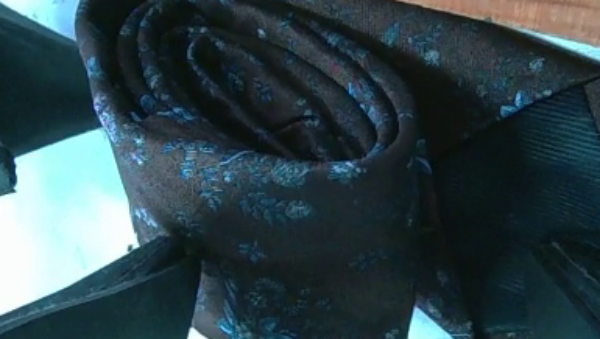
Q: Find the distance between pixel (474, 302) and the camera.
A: approx. 155 mm
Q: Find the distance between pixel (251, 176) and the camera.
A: approx. 116 mm
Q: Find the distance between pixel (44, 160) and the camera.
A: approx. 344 mm
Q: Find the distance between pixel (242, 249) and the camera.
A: approx. 126 mm
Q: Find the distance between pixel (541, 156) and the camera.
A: approx. 135 mm
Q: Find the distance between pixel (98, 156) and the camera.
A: approx. 299 mm
